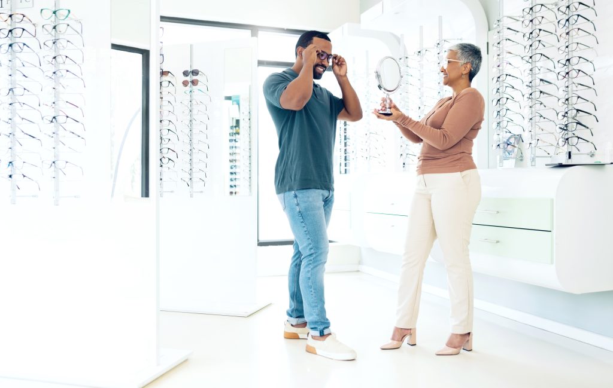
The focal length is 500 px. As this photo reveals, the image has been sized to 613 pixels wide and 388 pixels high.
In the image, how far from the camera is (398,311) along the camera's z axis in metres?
2.55

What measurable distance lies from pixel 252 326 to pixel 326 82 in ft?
9.68

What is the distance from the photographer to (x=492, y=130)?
11.0 ft

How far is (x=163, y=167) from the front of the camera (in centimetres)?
337

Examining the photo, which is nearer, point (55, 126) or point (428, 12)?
point (55, 126)

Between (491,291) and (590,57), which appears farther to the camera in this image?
(491,291)

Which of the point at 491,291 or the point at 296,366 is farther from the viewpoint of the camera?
the point at 491,291

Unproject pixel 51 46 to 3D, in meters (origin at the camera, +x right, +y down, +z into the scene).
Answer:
(-1.04, -0.60, 2.04)

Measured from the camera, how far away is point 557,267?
232cm

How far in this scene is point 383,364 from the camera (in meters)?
2.30

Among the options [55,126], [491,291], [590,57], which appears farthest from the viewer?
[491,291]

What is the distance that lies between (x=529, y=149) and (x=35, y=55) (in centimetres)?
256

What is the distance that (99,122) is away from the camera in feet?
6.72

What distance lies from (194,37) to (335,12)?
4.84ft

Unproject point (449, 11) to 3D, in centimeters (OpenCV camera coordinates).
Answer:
(100, -128, 349)

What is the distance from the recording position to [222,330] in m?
2.89

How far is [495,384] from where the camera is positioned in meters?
2.06

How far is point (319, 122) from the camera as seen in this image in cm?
246

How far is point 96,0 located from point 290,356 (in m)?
1.80

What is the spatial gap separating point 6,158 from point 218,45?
164 centimetres

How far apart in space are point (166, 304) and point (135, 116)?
1650mm

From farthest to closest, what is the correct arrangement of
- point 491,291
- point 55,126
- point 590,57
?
point 491,291 > point 590,57 > point 55,126

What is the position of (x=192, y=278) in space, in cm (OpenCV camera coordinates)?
(-77, 57, 336)
